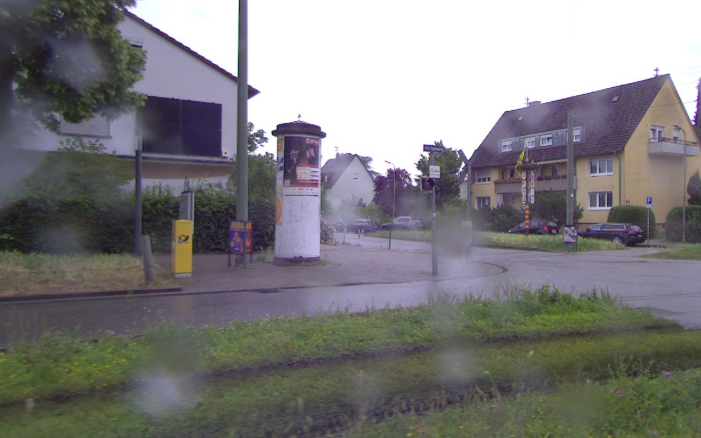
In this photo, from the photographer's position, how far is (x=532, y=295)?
751 centimetres

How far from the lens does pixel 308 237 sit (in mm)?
15720

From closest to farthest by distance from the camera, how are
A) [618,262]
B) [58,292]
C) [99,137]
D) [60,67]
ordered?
[58,292] → [60,67] → [618,262] → [99,137]

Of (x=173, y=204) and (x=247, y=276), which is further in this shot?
(x=173, y=204)

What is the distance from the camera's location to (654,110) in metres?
43.5

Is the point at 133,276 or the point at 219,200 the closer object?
the point at 133,276

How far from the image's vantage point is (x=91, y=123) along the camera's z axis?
2153 centimetres

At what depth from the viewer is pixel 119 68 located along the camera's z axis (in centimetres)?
1286

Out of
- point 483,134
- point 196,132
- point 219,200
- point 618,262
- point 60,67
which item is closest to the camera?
point 60,67

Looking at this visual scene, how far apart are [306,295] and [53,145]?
41.1ft

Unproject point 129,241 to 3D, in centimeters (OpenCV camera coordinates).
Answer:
(-731, 70, 1768)

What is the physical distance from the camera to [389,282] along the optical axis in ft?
39.6

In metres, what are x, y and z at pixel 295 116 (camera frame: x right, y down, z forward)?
(-1.67, -2.98, 15.86)

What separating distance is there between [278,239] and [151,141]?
9.93 m

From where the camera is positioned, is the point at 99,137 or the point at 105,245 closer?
the point at 105,245

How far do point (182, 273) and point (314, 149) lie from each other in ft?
17.6

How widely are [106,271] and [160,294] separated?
228 cm

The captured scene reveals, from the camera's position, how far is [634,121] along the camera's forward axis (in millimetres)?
42040

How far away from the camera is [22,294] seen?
9658mm

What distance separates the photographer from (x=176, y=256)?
12634 millimetres

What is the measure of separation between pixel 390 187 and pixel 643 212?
26.5 m

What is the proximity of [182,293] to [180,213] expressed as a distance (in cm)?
337

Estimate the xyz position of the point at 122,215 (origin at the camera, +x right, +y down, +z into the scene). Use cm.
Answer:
(-746, -12, 1751)
